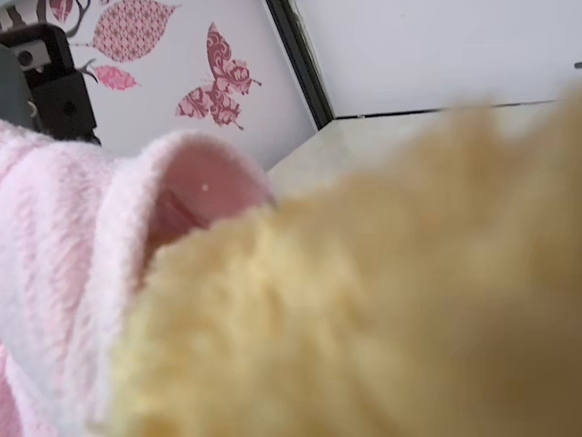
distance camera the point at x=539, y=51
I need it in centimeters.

~61.0 cm

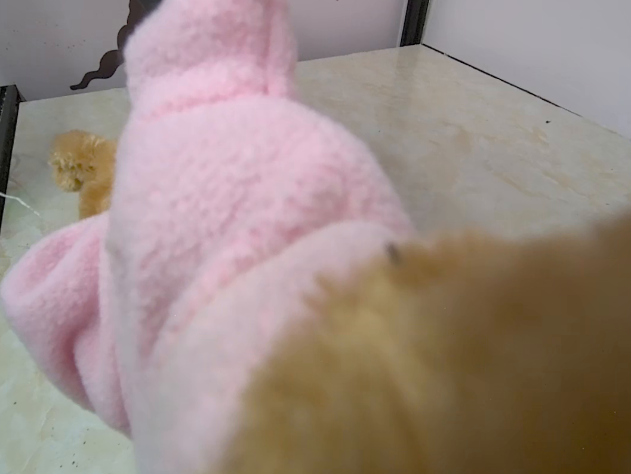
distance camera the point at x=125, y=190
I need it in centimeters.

~6.4 cm

